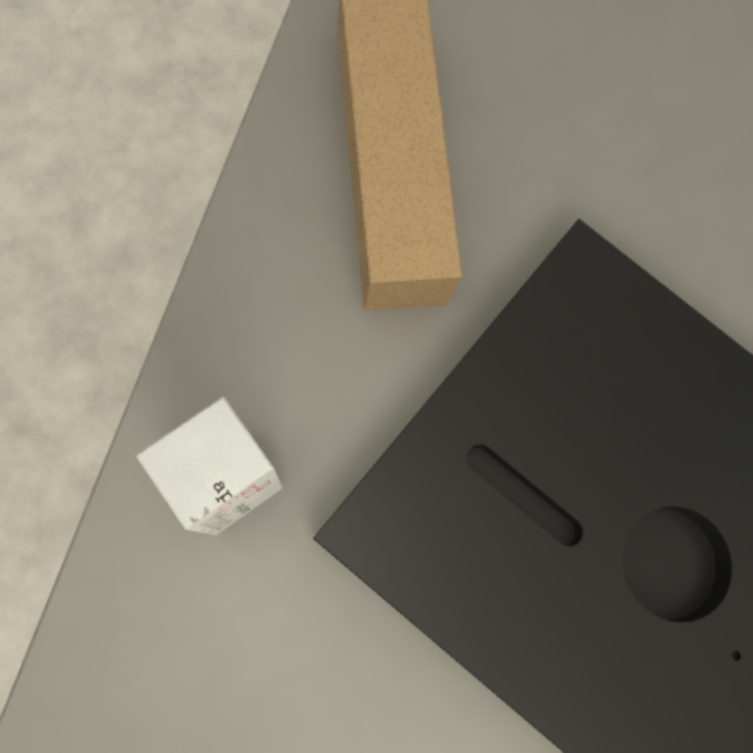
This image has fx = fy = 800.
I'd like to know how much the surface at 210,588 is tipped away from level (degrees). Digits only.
0

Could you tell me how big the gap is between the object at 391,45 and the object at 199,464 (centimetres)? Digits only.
8.5

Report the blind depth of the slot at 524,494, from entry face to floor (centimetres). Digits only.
1.2

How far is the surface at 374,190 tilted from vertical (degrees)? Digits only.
90

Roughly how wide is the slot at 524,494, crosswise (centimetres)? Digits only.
1.3

